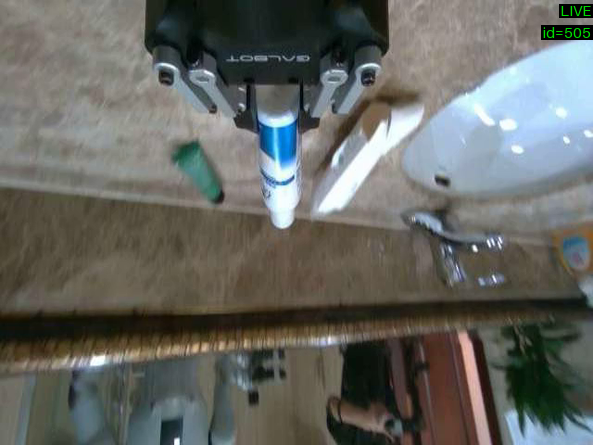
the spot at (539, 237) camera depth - 0.862 m
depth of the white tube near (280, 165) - 0.234 m
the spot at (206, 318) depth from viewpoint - 0.461 m
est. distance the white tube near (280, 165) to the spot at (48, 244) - 0.365 m
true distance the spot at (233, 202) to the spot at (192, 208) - 0.066 m
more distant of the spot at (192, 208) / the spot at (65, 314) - the spot at (192, 208)
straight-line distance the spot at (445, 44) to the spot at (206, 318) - 0.407 m
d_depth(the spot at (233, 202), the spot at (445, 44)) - 0.223 m
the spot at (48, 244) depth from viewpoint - 0.402 m
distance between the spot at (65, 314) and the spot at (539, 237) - 1.114 m
